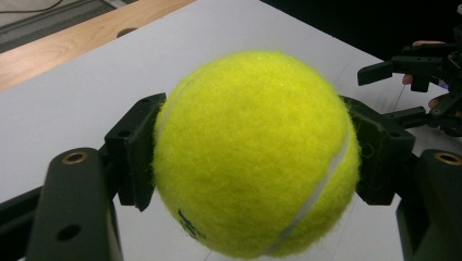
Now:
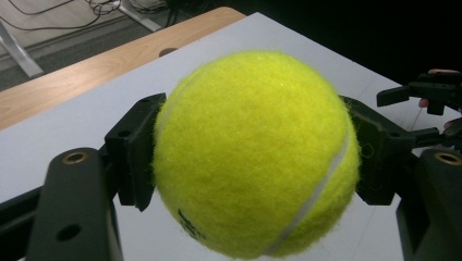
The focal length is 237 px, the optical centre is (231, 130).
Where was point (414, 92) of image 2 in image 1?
[397, 68]
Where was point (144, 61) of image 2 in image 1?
[99, 44]
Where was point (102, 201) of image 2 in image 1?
on the gripper
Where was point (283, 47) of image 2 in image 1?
[257, 23]
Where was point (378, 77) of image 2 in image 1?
[359, 53]
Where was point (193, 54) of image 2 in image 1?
[154, 34]
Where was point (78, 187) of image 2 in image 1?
on the gripper
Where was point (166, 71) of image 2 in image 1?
[122, 54]
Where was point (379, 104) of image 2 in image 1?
[361, 83]
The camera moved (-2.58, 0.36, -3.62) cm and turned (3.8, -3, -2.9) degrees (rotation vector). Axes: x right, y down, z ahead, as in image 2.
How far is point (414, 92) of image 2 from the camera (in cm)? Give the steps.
In image 1: (397, 68)
Lens distortion: small
With the camera's turn undone = (397, 68) rotated by (-3.8, 3, 2.9) degrees = (416, 91)
Shift in x = 416 - 414 = 2 px, too small to triangulate
Depth by eye ≈ 32.2 cm
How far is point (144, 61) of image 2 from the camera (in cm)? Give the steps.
In image 1: (99, 44)
Lens distortion: small
With the camera's turn undone = (99, 44) rotated by (-3.8, 3, 2.9) degrees = (121, 57)
Shift in x = 121 - 144 = -23 px
Pixels from centre = 121 - 231 = -110 px
Depth = (focal length * move right - pixels from centre * move ahead) / shift = (237 * (-2.58) - (-110) * (-3.62)) / (-23) = (-611.46 - 398.2) / (-23) = -1009.66 / (-23) = 43.9 cm
